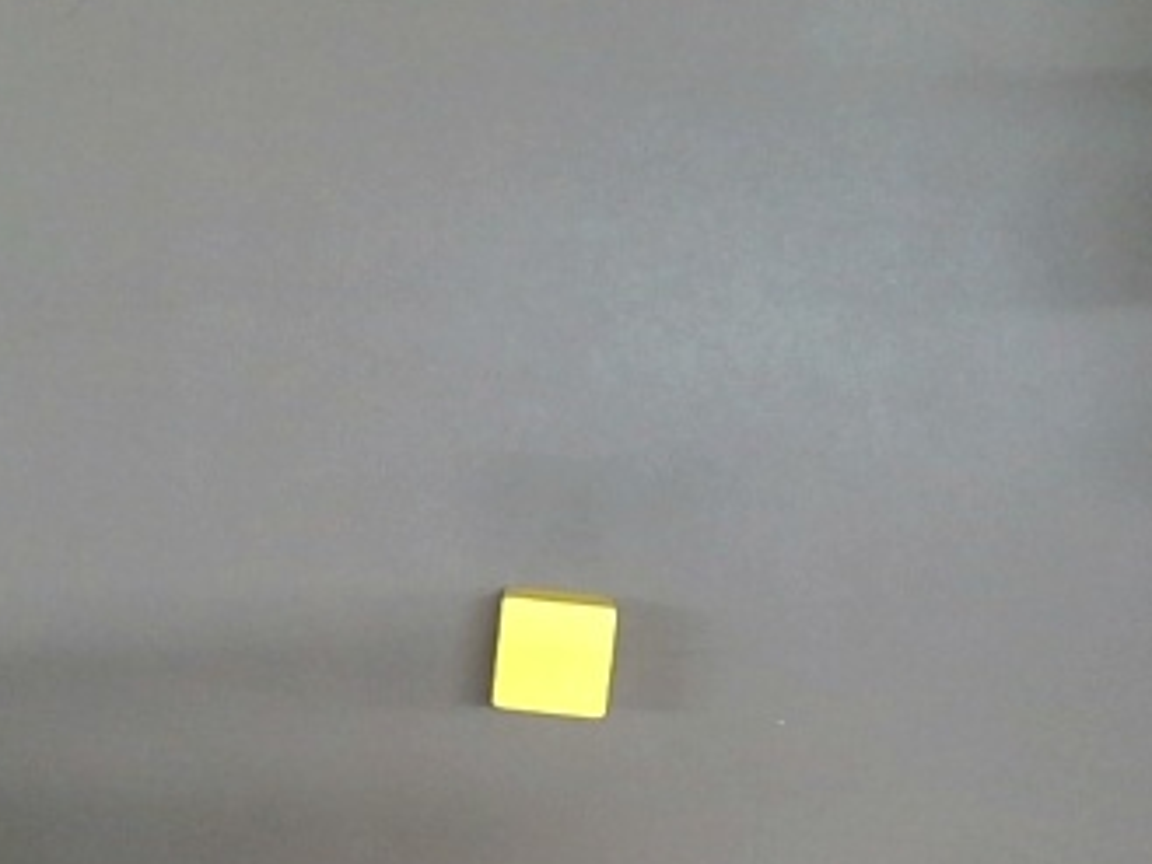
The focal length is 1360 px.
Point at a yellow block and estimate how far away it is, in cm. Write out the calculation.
Pixel: (554, 638)
Edge pixels: (549, 711), (561, 596)
Span in the image = √((561 - 549)² + (711 - 596)²) = 116 px
Physical span ≈ 5.0 cm
Distance = focal length × physical span / span in the image = 1360 × 5.0 / 116 = 58.6 cm
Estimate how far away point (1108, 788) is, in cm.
64.4
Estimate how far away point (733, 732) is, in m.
0.642
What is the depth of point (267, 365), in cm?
62.0
